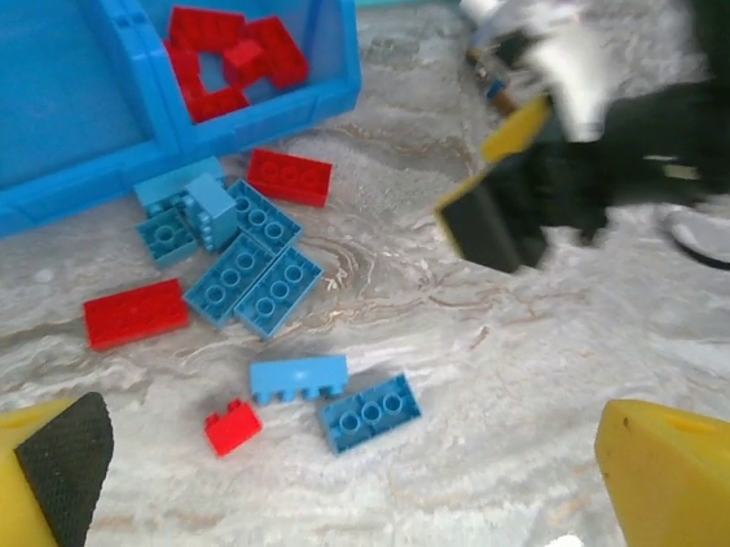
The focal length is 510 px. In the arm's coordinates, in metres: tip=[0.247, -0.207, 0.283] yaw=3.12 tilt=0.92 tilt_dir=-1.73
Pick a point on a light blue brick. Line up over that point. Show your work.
Light blue brick: pixel (368, 414)
Going straight down, the gripper lands at: (275, 472)
Offset right in the picture ≈ 0.058 m
Offset up in the picture ≈ 0.035 m
Picture right, in the arm's axes = (cos(yaw), sin(yaw)) = (cos(3.12), sin(3.12)) = (-1.000, 0.022)
Picture up, in the arm's axes = (-sin(yaw), cos(yaw)) = (-0.022, -1.000)
Move = offset right × picture right + offset up × picture up = 0.058 × (-1.000, 0.022) + 0.035 × (-0.022, -1.000) = (-0.059, -0.034) m
New position = tip + move = (0.247, -0.207) + (-0.059, -0.034) = (0.188, -0.241) m
Length of the move = √((-0.059)² + (-0.034)²) = 0.068 m
Lined up before the move (within 0.02 m)? 0.068 ≥ 0.02, so no
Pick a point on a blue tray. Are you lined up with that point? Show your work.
Blue tray: pixel (52, 104)
Going straight down, the gripper lands at: (275, 472)
Offset right in the picture ≈ -0.199 m
Offset up in the picture ≈ 0.270 m
Picture right, in the arm's axes = (cos(yaw), sin(yaw)) = (cos(3.12), sin(3.12)) = (-1.000, 0.022)
Picture up, in the arm's axes = (-sin(yaw), cos(yaw)) = (-0.022, -1.000)
Move = offset right × picture right + offset up × picture up = -0.199 × (-1.000, 0.022) + 0.270 × (-0.022, -1.000) = (0.193, -0.274) m
New position = tip + move = (0.247, -0.207) + (0.193, -0.274) = (0.440, -0.481) m
Length of the move = √(0.193² + (-0.274)²) = 0.335 m
Lined up (within 0.02 m)? 0.335 ≥ 0.02, so no
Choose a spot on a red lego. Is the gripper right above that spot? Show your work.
Red lego: pixel (126, 317)
Going straight down, the gripper lands at: (275, 472)
Offset right in the picture ≈ -0.106 m
Offset up in the picture ≈ 0.092 m
Picture right, in the arm's axes = (cos(yaw), sin(yaw)) = (cos(3.12), sin(3.12)) = (-1.000, 0.022)
Picture up, in the arm's axes = (-sin(yaw), cos(yaw)) = (-0.022, -1.000)
Move = offset right × picture right + offset up × picture up = -0.106 × (-1.000, 0.022) + 0.092 × (-0.022, -1.000) = (0.104, -0.094) m
New position = tip + move = (0.247, -0.207) + (0.104, -0.094) = (0.351, -0.301) m
Length of the move = √(0.104² + (-0.094)²) = 0.140 m
Lined up (within 0.02 m)? 0.140 ≥ 0.02, so no
